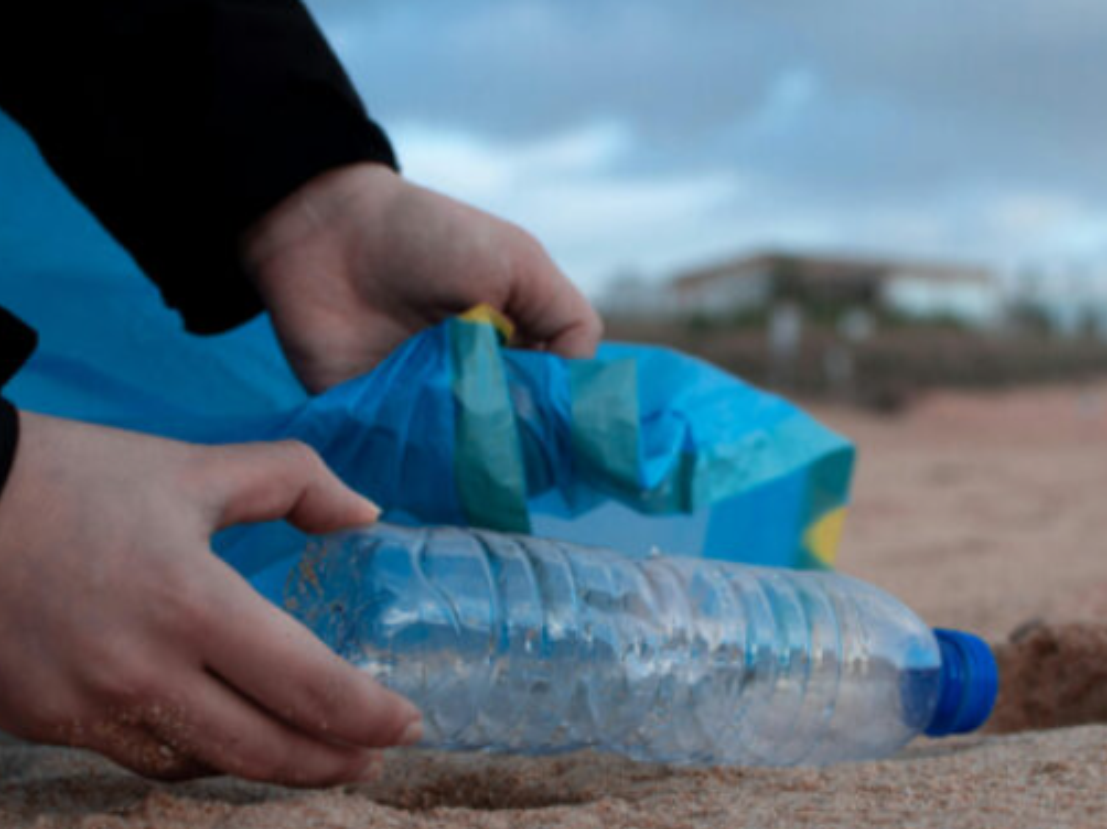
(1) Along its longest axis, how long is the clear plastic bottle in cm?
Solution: 21.0 centimetres.
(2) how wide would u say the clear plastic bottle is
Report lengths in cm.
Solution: 5.7 centimetres.
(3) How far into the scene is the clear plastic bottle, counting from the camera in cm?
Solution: 57.2 centimetres.
